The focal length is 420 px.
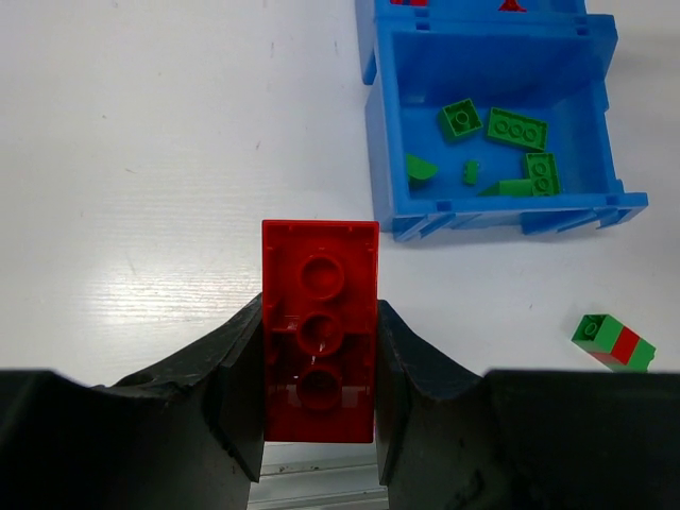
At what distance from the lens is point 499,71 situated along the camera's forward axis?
37.1 cm

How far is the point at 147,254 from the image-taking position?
365 mm

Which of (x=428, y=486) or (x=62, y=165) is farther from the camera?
(x=62, y=165)

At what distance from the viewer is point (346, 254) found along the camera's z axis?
0.392 ft

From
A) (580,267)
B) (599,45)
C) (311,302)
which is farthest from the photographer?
(580,267)

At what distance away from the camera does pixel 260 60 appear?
40.8 cm

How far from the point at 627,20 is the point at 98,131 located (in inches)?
23.04

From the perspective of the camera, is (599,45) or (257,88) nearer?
(599,45)

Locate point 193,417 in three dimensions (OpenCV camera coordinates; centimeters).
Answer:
(-2.3, 2.5, 6.6)

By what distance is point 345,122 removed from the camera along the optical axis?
0.410m

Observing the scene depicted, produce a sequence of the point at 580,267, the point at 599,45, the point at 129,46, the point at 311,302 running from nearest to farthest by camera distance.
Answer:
the point at 311,302 → the point at 599,45 → the point at 129,46 → the point at 580,267

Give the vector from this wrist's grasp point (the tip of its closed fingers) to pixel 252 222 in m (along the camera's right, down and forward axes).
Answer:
(-0.074, -0.050, 0.233)

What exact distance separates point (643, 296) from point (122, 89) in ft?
1.819

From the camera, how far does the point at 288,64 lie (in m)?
0.411

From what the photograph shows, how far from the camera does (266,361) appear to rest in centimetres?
12.4

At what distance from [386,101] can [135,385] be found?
0.898ft

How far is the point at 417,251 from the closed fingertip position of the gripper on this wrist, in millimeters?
264

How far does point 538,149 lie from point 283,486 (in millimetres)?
403

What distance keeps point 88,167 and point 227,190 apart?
124 millimetres

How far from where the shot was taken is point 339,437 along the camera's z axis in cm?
12.4

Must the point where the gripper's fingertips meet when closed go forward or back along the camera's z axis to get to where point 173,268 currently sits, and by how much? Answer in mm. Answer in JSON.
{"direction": "forward", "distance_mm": 217}

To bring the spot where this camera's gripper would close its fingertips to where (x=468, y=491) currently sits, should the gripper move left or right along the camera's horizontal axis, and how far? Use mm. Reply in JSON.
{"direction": "right", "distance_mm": 22}

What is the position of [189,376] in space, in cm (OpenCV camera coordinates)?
(-2.7, 2.2, 7.6)

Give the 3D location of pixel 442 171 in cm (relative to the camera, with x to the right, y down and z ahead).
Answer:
(10.2, -8.6, 41.3)

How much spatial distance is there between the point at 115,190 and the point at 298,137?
0.566ft

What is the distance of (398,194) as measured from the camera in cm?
28.8

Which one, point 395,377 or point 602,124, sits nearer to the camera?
point 395,377
